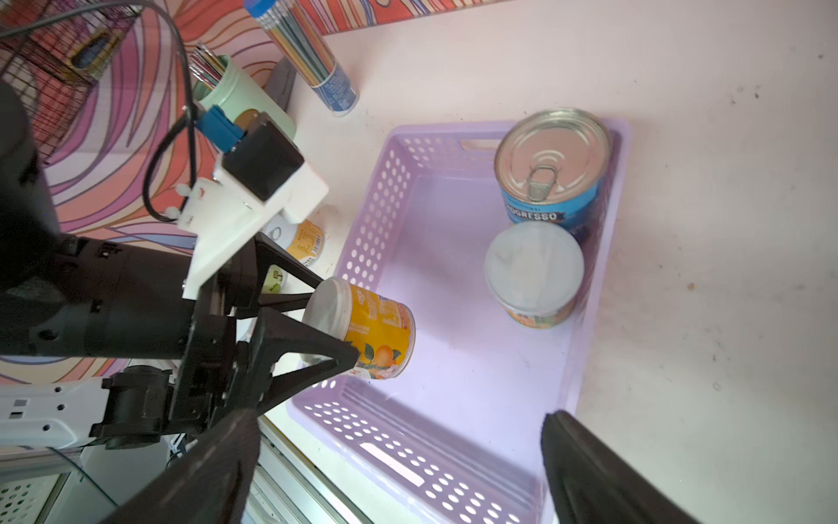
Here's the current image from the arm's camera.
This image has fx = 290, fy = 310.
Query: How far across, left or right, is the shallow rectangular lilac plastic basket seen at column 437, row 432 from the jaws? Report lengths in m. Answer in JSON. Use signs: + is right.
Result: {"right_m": 0.034}
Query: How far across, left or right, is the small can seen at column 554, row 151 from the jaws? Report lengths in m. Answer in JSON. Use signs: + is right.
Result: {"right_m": 0.123}
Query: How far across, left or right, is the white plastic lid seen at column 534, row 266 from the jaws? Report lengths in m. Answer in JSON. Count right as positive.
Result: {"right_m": 0.106}
